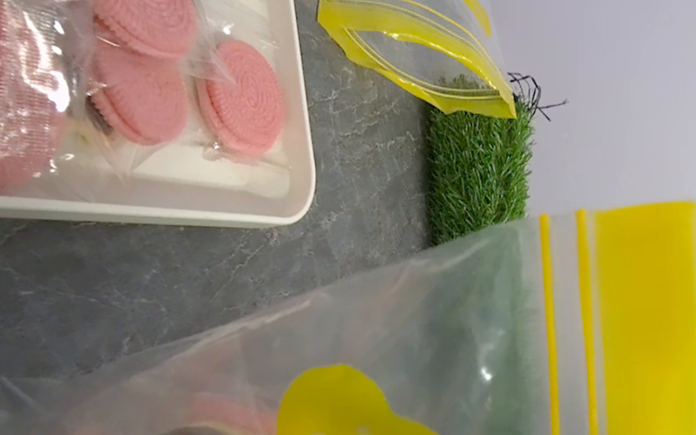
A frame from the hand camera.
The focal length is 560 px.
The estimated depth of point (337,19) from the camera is 37.0 cm.
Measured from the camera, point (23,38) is 17.6 cm away.
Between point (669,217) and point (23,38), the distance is 16.7 cm.
